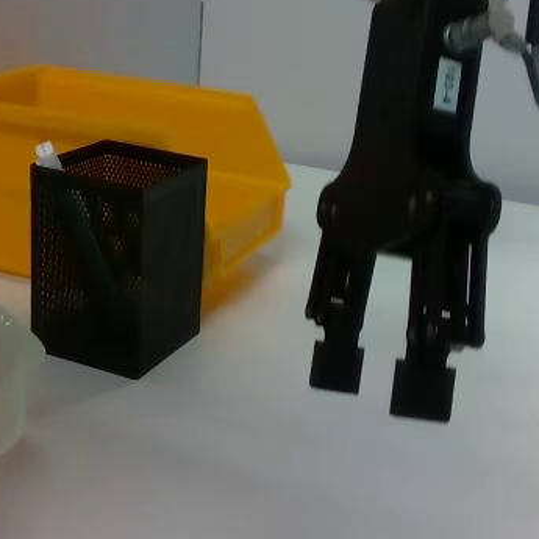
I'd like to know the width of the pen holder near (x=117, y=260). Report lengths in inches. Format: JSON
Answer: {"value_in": 3.8}
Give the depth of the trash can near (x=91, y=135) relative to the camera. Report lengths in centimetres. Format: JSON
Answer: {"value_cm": 58.1}
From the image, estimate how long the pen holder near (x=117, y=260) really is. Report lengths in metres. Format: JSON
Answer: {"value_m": 0.135}
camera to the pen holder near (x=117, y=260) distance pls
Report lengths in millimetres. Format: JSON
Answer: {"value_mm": 498}
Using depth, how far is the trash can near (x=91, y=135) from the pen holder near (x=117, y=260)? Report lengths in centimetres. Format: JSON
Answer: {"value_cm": 11.1}
